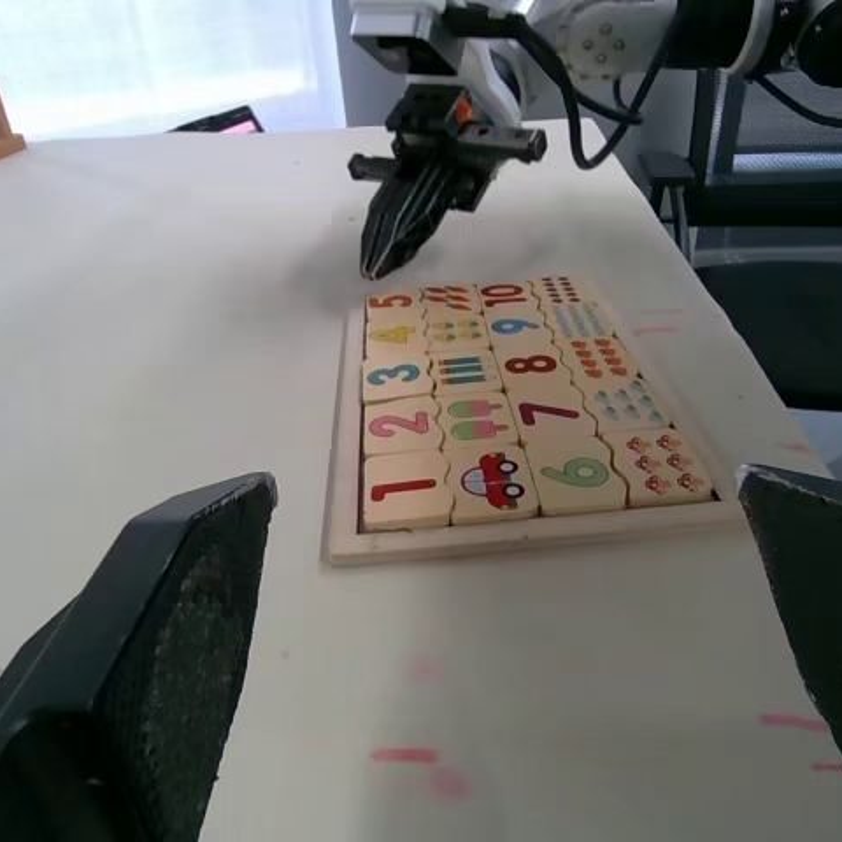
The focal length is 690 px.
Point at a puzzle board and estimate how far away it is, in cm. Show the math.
Location: (507, 421)
Opposite edges: (335, 430), (677, 399)
Apparent size = sqrt((677 - 335)**2 + (430 - 399)**2) = 343 px
True size ~ 13.2 cm
Depth = focal length * true size / apparent size = 690 * 13.2 / 343 = 26.6 cm
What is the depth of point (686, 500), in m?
0.218
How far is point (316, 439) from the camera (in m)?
0.257
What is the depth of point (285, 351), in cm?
31.7
